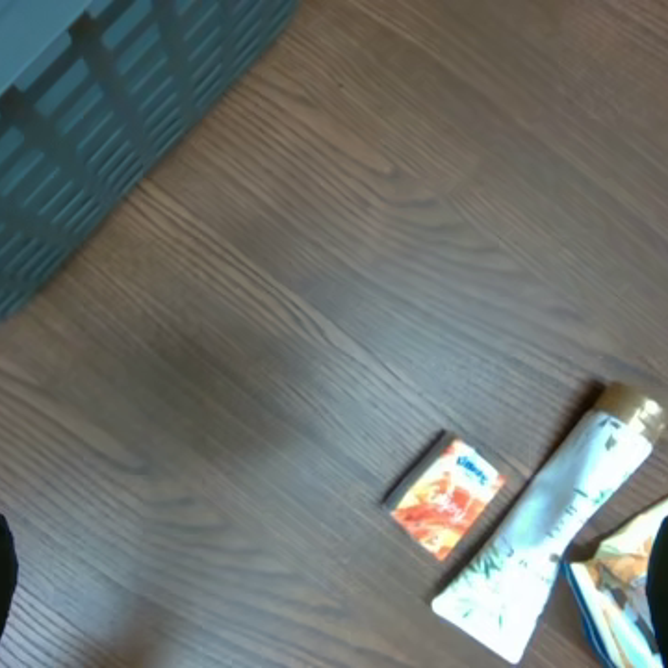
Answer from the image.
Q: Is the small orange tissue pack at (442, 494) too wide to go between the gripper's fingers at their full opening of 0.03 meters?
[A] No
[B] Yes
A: B
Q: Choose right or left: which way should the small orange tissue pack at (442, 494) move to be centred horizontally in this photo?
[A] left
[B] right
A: A
